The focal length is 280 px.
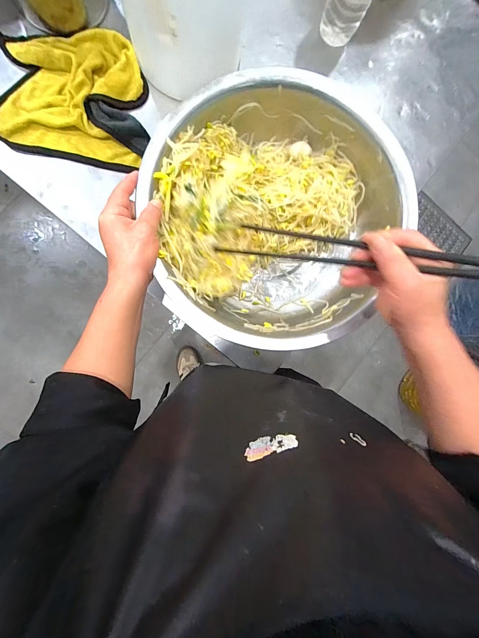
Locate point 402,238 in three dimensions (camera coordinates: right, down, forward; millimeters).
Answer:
(154, -77, 262)

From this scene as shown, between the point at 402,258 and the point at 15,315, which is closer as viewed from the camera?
the point at 402,258

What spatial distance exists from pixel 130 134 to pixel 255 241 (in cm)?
23.7

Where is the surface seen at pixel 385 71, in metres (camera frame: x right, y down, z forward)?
(0.254, -0.431, 0.482)

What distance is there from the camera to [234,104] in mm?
367

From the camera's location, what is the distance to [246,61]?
1.468 feet

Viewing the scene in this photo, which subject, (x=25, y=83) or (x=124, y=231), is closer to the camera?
(x=124, y=231)

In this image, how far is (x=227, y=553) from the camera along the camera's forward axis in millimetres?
134

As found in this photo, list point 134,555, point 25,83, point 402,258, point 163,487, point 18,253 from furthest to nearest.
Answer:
point 18,253 > point 25,83 > point 402,258 > point 163,487 > point 134,555

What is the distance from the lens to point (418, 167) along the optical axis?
497mm

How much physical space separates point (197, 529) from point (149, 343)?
111.4 cm

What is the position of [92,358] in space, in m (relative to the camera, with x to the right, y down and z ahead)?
(-0.150, 0.040, 0.281)

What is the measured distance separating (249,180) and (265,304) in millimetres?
181

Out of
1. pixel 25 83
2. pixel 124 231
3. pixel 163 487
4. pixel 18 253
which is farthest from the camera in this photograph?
pixel 18 253

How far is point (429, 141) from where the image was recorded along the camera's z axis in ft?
1.626

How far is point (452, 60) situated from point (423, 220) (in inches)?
39.16

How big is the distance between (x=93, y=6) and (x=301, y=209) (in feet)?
1.357

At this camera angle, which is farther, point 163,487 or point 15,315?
point 15,315

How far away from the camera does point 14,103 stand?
39.6 centimetres

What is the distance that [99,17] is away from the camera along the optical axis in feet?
1.343

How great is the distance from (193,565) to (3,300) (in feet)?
4.559

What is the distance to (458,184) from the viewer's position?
139.7 cm

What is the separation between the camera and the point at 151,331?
3.944ft
